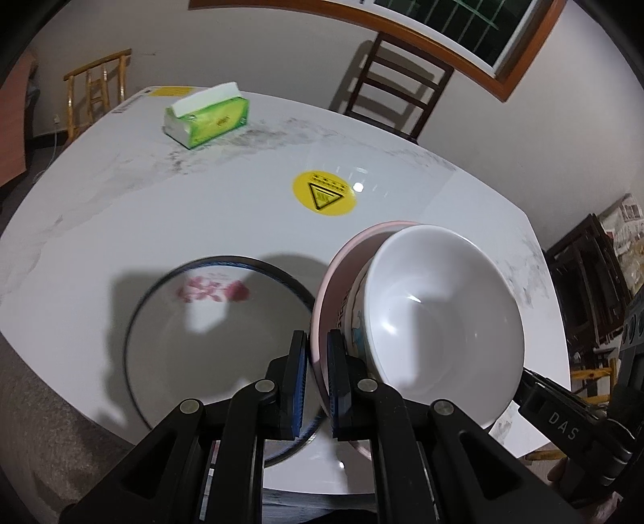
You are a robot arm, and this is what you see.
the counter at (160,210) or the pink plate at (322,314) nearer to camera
pink plate
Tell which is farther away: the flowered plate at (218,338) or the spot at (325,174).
spot at (325,174)
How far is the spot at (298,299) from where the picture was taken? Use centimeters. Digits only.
21.9
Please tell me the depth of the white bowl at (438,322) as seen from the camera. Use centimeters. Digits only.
16.2
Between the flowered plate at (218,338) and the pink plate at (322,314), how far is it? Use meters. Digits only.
0.131
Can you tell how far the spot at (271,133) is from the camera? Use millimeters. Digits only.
407
